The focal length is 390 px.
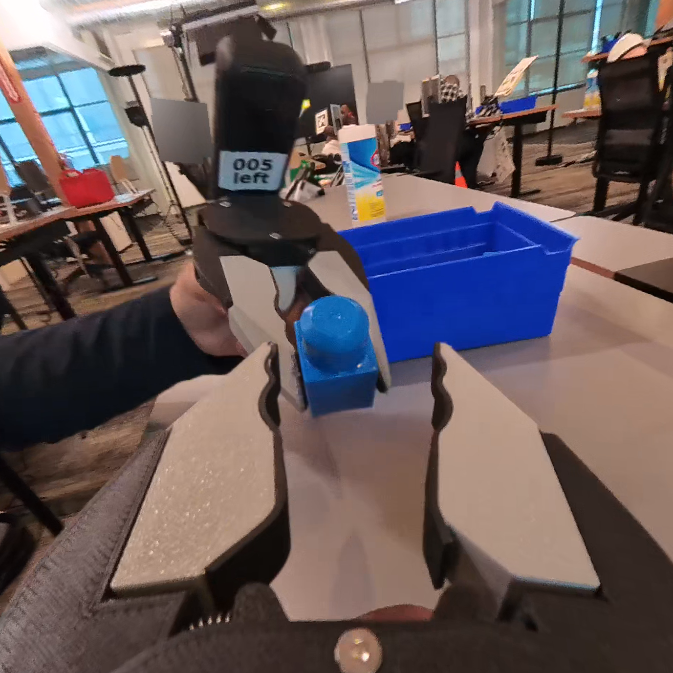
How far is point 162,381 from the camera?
347 millimetres

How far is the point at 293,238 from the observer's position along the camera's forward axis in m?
0.250

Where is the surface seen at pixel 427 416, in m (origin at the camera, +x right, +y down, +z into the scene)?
(0.081, 0.072, 0.335)

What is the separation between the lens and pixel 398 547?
22.9 cm

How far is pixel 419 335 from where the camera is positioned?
0.406 meters

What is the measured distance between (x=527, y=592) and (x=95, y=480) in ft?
6.078

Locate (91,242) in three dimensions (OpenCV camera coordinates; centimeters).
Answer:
(-232.8, -86.0, 405.9)

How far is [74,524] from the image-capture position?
0.069 m

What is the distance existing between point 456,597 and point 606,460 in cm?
26.7

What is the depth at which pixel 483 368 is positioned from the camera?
382 mm

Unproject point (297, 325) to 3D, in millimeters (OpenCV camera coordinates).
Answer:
(-16, -3, 173)

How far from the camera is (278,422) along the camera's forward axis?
0.111 m

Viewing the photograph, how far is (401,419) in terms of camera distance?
1.105 feet

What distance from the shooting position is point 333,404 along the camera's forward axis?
176 mm
